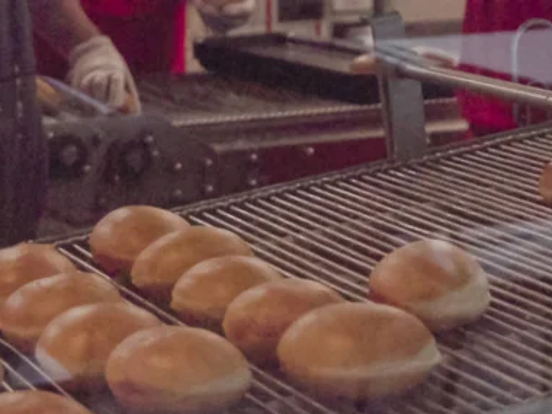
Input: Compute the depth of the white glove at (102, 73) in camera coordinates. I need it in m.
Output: approximately 1.91 m
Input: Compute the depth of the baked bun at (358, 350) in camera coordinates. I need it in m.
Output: approximately 1.10 m
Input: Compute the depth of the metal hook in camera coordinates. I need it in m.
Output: approximately 1.70 m
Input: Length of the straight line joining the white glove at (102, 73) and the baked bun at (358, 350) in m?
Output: approximately 0.90 m
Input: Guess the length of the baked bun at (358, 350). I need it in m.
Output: approximately 0.10 m
